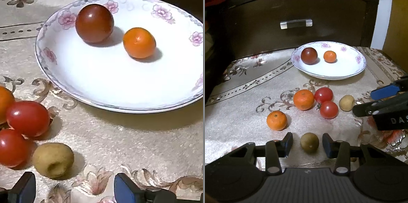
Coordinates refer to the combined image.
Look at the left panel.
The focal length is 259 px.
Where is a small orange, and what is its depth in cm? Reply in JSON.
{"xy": [139, 42], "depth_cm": 23.4}
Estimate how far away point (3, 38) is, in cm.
29.4
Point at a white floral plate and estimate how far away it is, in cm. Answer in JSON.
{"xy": [109, 86], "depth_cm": 23.3}
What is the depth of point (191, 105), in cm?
22.1
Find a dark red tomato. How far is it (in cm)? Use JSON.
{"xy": [94, 23], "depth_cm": 24.6}
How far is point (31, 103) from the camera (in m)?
0.20
